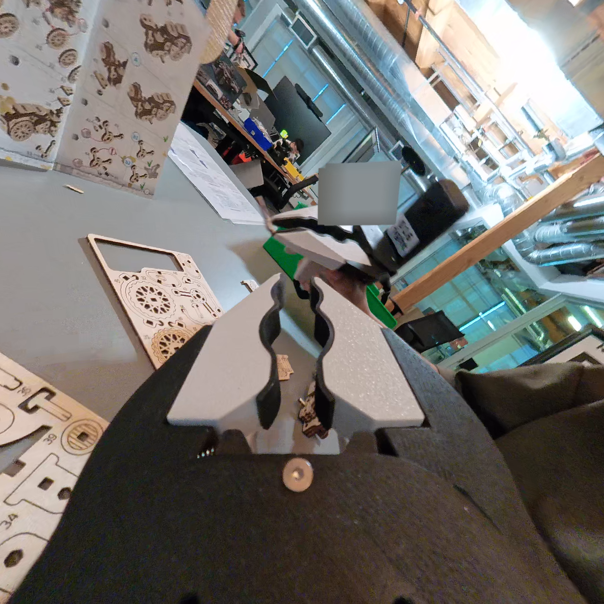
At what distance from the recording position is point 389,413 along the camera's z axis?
0.065 metres

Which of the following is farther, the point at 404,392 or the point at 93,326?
the point at 93,326

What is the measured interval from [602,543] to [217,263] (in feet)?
1.364

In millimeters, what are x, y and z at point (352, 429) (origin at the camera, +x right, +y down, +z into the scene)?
(14, 35, 69)

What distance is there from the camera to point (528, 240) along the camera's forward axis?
10.709 ft

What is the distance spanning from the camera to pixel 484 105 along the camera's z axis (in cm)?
329.9

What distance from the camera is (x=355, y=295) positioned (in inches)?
11.07

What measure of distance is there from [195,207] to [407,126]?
5.488 m

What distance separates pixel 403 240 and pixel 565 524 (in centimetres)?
28.8

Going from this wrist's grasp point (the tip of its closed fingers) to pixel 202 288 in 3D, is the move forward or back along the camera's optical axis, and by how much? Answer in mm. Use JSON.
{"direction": "forward", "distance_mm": 84}

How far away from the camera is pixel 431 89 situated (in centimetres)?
379.0

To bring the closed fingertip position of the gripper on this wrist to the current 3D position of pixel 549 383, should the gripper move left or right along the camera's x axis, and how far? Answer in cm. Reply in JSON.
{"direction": "right", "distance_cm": 31.2}

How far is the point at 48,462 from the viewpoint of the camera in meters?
0.092

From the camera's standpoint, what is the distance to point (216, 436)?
0.062 m

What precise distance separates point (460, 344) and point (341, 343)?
18.186ft

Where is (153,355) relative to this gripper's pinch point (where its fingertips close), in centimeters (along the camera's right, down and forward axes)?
(-8.9, 4.6, 0.0)

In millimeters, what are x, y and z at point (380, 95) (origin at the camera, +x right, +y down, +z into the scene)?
(1402, -3709, 4544)

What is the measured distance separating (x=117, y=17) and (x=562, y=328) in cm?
525.9

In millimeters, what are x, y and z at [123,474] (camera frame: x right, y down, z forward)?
(-38, 36, 54)

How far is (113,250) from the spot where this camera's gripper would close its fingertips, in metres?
0.141

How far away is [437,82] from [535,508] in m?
5.500

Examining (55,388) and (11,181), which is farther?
(11,181)

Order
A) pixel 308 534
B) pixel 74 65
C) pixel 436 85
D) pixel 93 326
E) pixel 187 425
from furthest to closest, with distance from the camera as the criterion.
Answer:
pixel 436 85
pixel 74 65
pixel 93 326
pixel 187 425
pixel 308 534

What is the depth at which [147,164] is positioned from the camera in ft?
0.800

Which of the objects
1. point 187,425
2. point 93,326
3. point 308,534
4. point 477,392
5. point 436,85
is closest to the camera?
point 308,534

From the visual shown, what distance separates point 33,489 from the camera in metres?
0.086

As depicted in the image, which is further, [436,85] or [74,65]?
[436,85]
